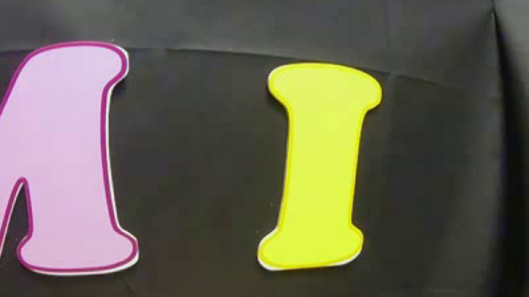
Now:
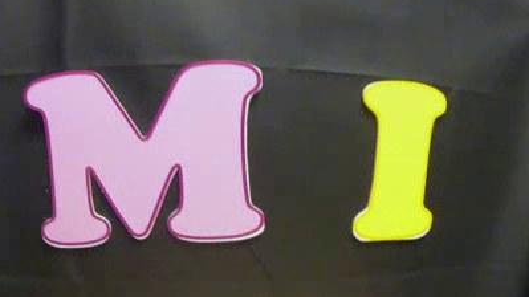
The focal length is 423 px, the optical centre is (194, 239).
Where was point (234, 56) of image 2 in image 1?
[94, 36]
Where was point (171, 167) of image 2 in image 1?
[16, 181]
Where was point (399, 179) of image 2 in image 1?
[319, 190]
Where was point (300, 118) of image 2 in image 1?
[183, 113]
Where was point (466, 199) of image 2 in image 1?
[406, 212]
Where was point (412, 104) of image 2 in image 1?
[336, 93]
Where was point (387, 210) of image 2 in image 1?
[304, 229]
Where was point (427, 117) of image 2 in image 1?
[356, 109]
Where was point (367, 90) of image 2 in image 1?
[275, 76]
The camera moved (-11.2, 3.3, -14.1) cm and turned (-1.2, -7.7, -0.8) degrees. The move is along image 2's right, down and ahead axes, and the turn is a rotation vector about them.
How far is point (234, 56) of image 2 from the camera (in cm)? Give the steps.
In image 1: (94, 36)
Lens distortion: too large to triangulate
Estimated depth: about 58.3 cm
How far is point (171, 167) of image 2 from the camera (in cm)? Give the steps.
In image 1: (16, 181)
Lens distortion: too large to triangulate
Estimated depth: about 62.8 cm
